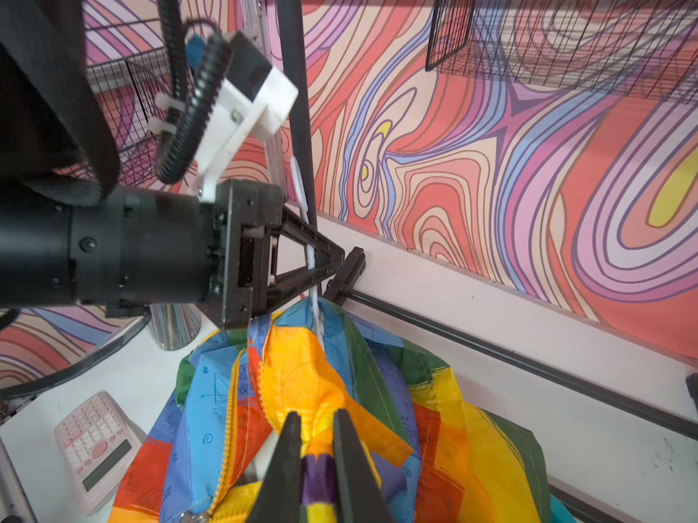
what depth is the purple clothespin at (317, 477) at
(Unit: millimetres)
70 millimetres
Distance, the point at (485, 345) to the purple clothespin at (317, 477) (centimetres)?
50.0 centimetres
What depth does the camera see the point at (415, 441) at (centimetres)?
24.6 centimetres
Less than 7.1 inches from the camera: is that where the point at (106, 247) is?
yes
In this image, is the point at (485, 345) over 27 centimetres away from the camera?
yes
